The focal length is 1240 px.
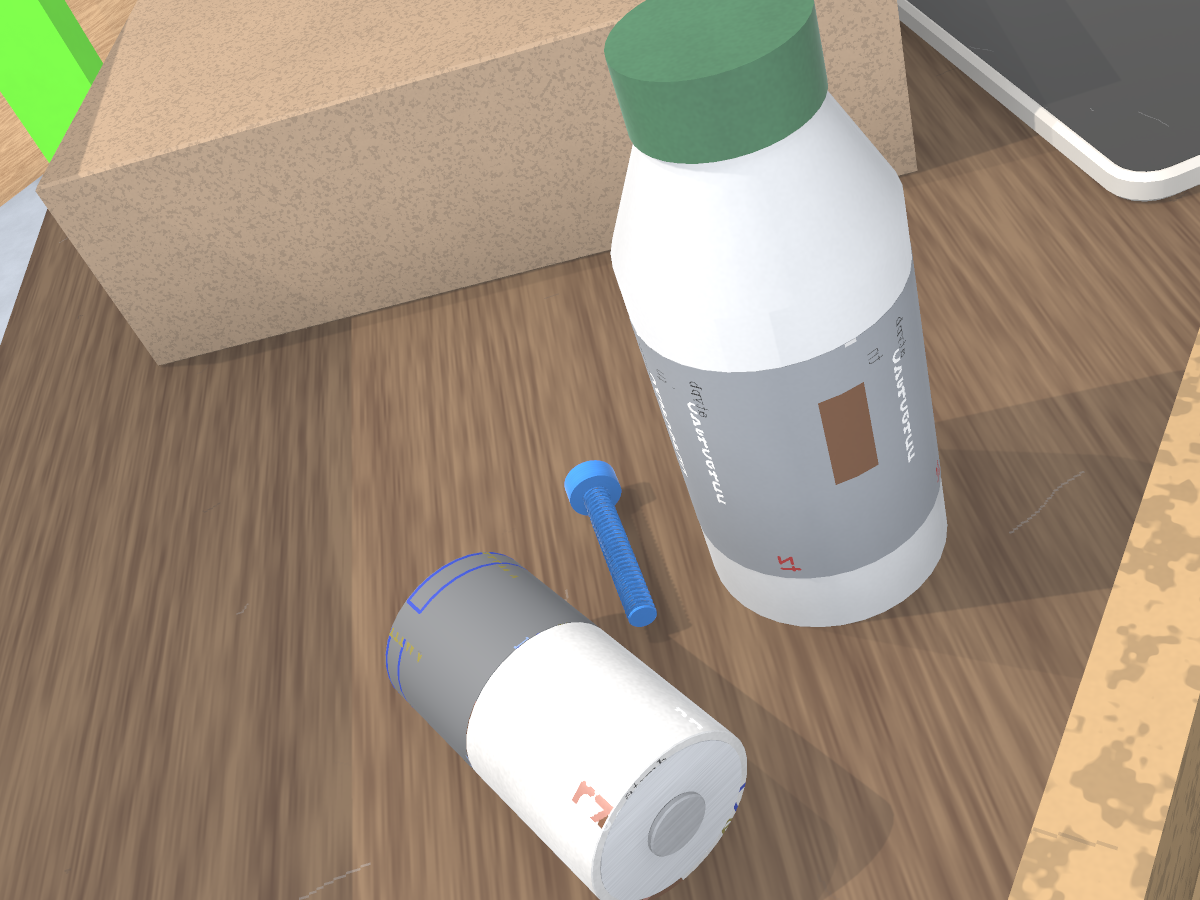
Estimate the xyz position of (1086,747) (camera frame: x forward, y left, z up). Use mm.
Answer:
(123, -48, -30)

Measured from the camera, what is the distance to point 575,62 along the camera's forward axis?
29.9cm

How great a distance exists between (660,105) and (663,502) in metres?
0.11

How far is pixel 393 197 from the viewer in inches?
12.72

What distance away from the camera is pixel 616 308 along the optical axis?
0.32m

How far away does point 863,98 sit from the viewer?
0.31 metres

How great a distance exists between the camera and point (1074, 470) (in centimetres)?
24.2

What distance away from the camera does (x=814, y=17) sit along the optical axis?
0.17 meters

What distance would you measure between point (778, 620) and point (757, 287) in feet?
0.27

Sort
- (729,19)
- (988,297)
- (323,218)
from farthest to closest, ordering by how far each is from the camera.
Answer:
(323,218), (988,297), (729,19)

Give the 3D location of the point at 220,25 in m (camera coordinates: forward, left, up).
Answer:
(0.361, 0.111, 0.124)

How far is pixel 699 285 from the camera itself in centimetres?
18.2

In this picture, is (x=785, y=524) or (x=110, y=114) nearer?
(x=785, y=524)

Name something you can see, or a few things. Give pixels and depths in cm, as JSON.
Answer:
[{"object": "battery", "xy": [566, 726], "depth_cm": 19.4}]

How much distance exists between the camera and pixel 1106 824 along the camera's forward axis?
11.7 cm

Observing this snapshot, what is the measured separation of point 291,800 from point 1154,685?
168 millimetres

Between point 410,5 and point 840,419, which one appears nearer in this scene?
point 840,419

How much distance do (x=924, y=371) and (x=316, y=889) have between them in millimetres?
142
